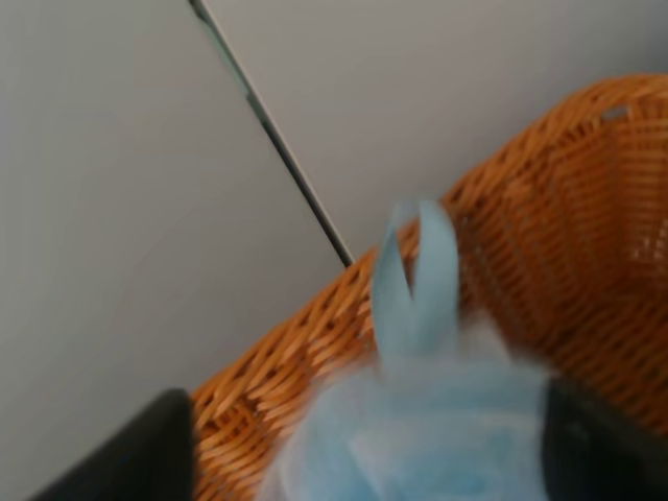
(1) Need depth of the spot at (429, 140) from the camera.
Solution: around 41.2 centimeters
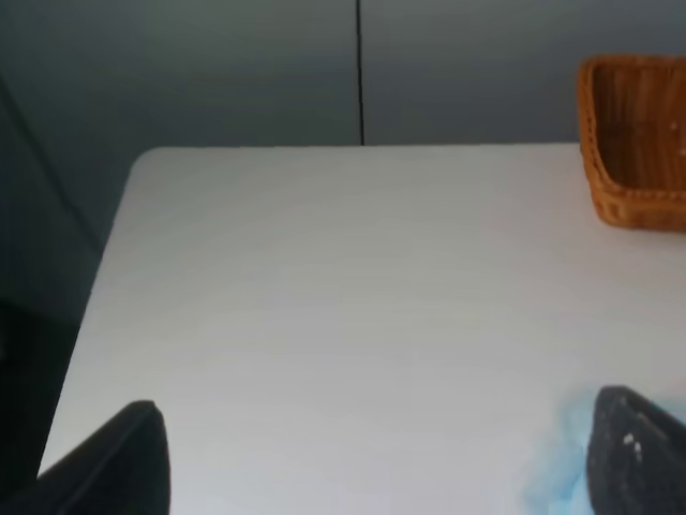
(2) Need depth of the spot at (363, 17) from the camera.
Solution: around 65.2 centimeters
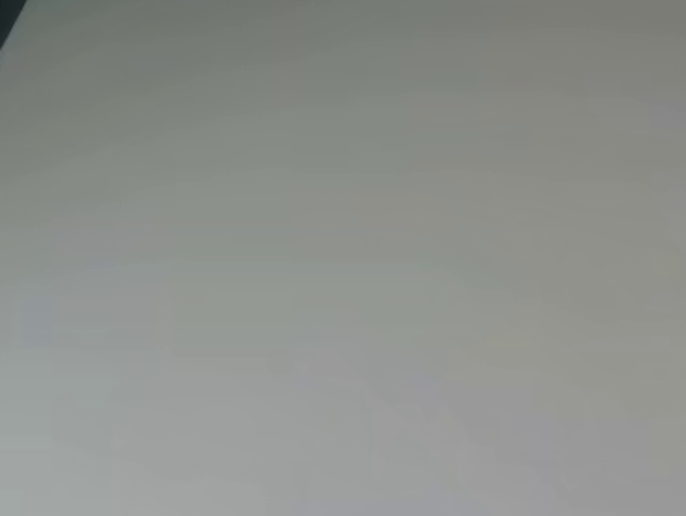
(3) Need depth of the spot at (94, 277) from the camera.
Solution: around 48.0 centimeters
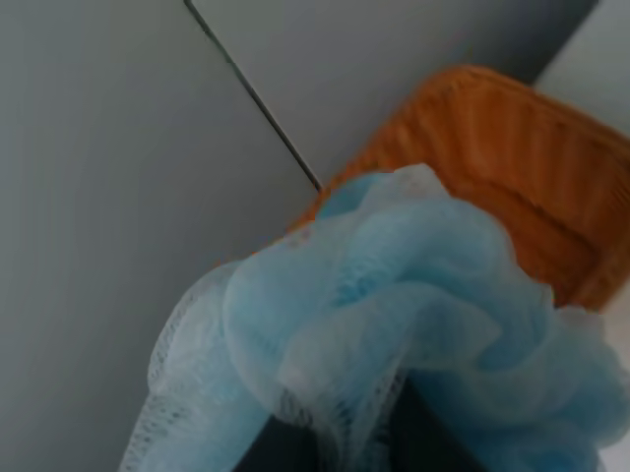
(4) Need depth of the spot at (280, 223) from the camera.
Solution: around 57.9 centimeters
